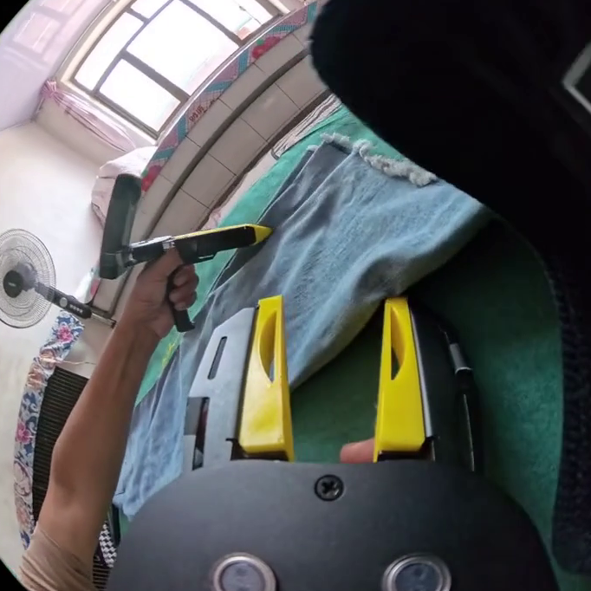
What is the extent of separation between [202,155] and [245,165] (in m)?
0.233

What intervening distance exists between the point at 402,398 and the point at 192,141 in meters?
1.377

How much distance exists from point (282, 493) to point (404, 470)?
1.09 inches

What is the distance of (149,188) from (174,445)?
1272 mm

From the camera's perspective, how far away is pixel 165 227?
1.291 meters

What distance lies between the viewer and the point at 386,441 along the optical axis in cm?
5.6

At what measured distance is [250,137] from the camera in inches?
43.28

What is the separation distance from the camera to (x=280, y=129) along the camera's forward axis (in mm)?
1101

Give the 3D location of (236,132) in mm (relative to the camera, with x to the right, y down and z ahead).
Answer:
(-325, -810, 1065)

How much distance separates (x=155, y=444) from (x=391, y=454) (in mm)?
493

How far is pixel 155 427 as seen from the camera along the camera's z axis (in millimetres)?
379

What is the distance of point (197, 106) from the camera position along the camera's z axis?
0.930 metres

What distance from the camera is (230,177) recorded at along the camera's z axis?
121.3 cm

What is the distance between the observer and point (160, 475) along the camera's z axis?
335mm

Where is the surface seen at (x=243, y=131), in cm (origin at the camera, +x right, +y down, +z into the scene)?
(-29.1, -81.7, 106.9)

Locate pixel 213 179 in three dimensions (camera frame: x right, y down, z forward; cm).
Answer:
(-45.1, -60.9, 119.9)

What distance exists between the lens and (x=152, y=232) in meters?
1.283
